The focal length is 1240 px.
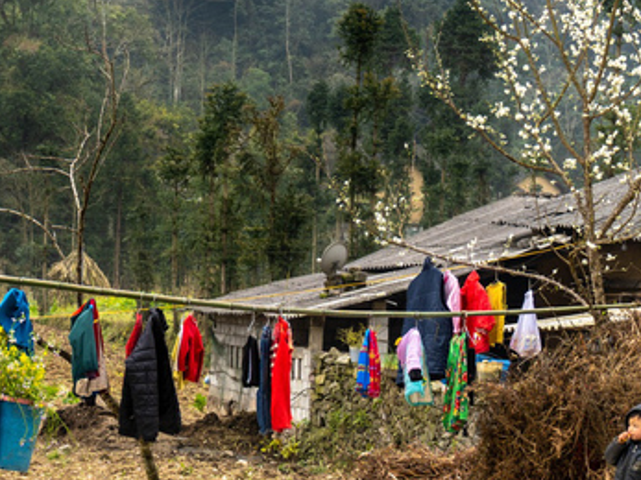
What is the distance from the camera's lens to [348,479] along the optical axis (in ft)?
36.6

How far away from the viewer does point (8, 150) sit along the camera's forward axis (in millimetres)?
54322

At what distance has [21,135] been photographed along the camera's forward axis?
5503 cm

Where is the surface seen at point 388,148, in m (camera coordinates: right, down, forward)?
(2.45, -3.28, 44.54)

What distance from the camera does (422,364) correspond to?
12090 mm

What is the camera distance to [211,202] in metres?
33.9

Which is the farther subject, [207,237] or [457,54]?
[457,54]

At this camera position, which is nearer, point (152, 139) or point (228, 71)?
point (152, 139)

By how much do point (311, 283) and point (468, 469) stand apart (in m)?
15.2

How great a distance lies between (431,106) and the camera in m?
45.8

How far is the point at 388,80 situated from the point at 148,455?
27.5 meters

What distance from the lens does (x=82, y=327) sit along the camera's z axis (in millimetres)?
8941

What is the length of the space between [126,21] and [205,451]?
158ft

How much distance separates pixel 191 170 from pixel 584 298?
2416cm

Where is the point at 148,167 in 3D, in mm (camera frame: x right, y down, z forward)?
(-6905, -2938, 49940)

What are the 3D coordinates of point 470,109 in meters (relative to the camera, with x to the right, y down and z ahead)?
(5.31, -4.62, 43.97)

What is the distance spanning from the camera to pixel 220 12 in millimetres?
78660

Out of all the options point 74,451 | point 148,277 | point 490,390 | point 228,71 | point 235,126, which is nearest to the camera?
point 490,390

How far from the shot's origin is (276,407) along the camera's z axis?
12.5m

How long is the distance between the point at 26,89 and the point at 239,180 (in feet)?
76.5

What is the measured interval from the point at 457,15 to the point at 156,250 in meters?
13.8

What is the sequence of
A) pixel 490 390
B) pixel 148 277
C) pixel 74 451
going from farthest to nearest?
pixel 148 277
pixel 74 451
pixel 490 390

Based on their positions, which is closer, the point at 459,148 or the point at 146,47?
the point at 459,148
